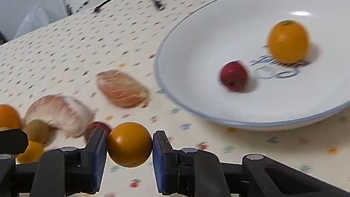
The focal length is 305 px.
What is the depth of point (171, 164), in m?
0.099
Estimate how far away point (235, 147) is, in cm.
20.1
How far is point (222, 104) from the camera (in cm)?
23.3
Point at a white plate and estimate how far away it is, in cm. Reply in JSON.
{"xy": [204, 56], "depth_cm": 28.9}
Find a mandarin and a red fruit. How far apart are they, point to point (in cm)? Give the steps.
Mandarin: at (287, 41), depth ≈ 22.5 cm
Red fruit: at (234, 76), depth ≈ 23.1 cm
Gap across the image ≈ 5.4 cm
Depth gap = 23.1 − 22.5 = 0.6 cm
Total distance = √(gap across the image² + depth gap²) = √(5.4² + 0.6²) = 5.4 cm
